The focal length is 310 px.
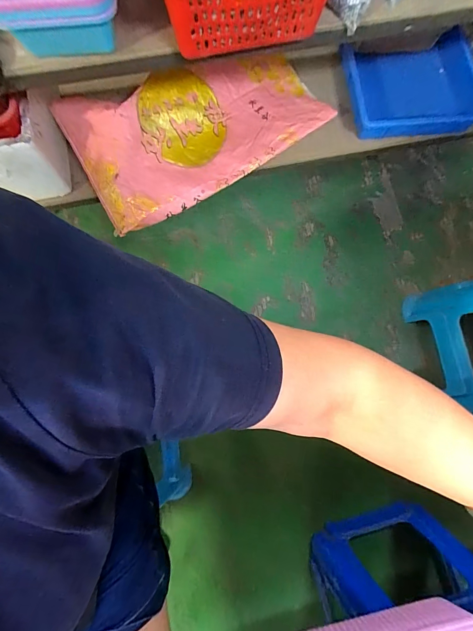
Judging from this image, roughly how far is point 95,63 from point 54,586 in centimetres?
74.8

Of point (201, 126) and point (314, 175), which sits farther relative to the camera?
point (314, 175)

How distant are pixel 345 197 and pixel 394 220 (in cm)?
19.8

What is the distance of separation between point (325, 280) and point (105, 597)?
0.990 m

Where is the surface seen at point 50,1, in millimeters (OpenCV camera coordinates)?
(-264, -445, 445)

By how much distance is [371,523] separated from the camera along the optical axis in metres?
0.877

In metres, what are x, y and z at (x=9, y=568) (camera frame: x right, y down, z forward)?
(-0.113, 0.126, 0.156)

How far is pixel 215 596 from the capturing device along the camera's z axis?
0.868 metres

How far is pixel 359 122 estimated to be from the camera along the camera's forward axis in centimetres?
92.2

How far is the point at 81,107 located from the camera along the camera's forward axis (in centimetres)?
80.1

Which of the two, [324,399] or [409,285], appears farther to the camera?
[409,285]

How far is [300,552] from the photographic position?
886 millimetres

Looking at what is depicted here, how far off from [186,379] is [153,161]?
2.816 feet

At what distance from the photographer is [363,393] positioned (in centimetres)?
22.4

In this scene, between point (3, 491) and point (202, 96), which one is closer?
point (3, 491)

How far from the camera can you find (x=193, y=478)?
0.957 meters

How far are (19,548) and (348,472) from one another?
0.992m

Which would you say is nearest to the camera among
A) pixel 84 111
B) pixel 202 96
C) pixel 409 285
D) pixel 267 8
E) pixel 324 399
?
pixel 324 399

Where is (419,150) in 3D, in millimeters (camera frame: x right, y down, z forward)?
(675, -607, 1159)

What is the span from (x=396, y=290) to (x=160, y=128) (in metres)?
0.890

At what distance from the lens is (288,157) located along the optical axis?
0.949 m

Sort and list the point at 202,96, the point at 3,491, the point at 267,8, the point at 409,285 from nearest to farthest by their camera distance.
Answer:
1. the point at 3,491
2. the point at 267,8
3. the point at 202,96
4. the point at 409,285

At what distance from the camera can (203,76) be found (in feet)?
2.822
